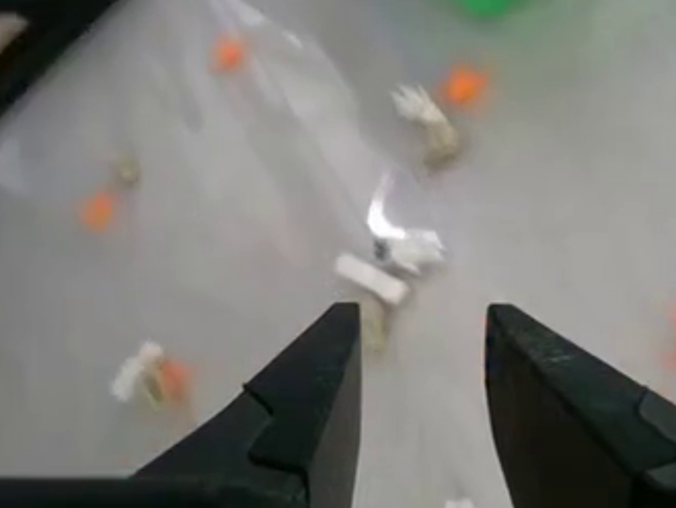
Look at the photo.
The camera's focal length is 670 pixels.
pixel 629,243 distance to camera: 262 mm
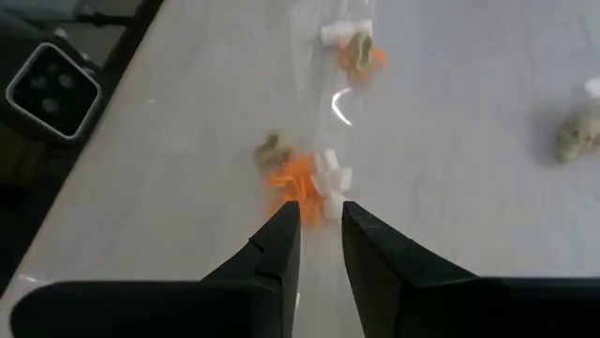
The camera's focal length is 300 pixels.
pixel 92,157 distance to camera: 188 mm
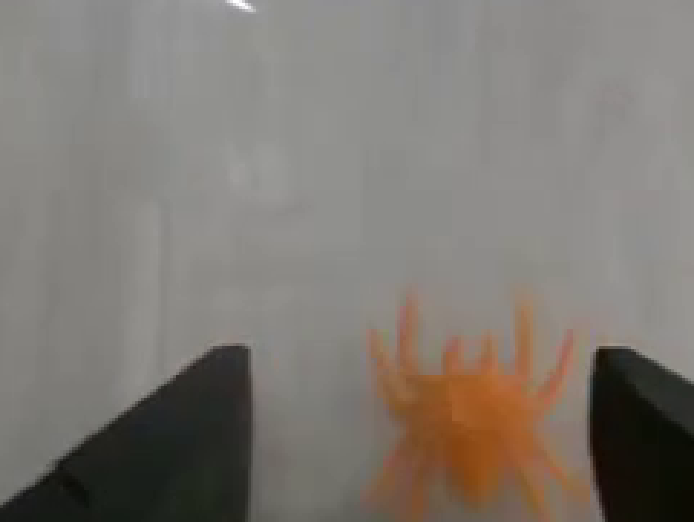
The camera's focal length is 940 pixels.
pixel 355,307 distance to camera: 124 mm
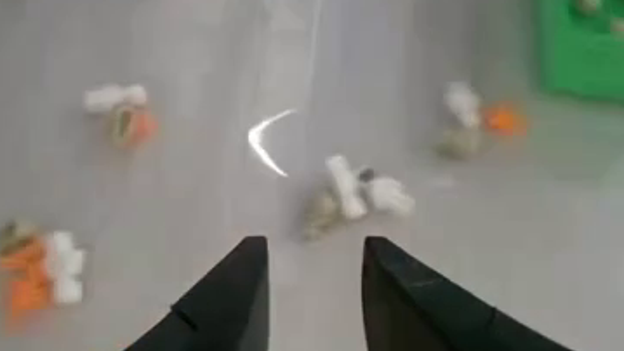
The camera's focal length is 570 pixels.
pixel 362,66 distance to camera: 366 mm
